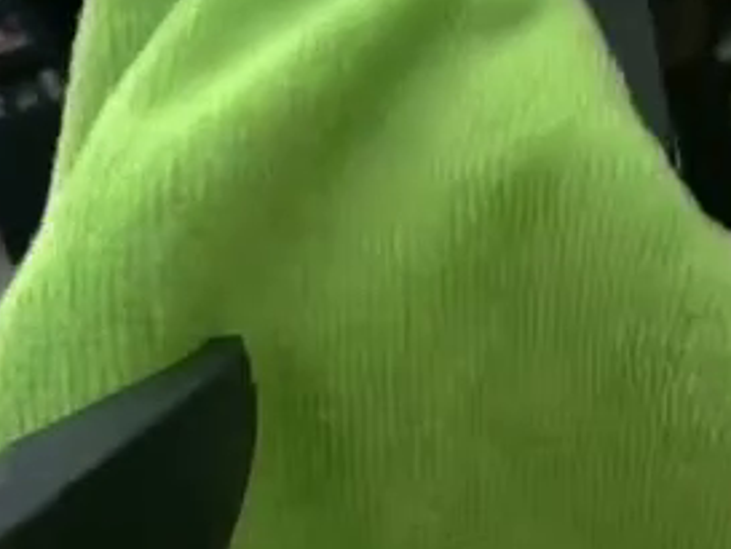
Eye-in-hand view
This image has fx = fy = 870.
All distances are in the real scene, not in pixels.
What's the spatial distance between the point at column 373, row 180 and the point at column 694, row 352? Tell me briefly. 4.3 cm or so.
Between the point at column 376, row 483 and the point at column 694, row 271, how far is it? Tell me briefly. roughly 4.5 cm
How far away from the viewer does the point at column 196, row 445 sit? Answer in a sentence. I'd say 9.3 cm.
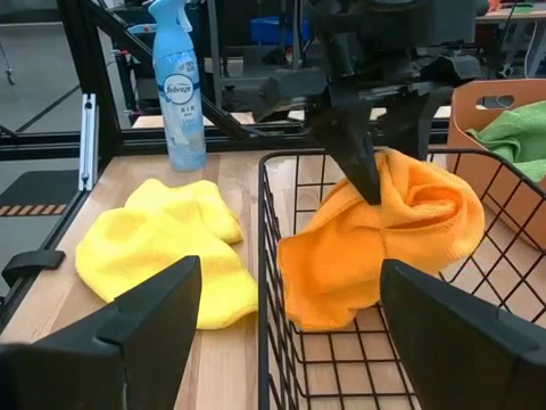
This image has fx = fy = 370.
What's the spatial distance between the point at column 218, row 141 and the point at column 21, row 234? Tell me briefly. 156.5 cm or so.
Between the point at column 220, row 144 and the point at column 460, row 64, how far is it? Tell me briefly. roughly 40.0 cm
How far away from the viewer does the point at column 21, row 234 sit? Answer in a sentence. I'd say 169.2 cm.
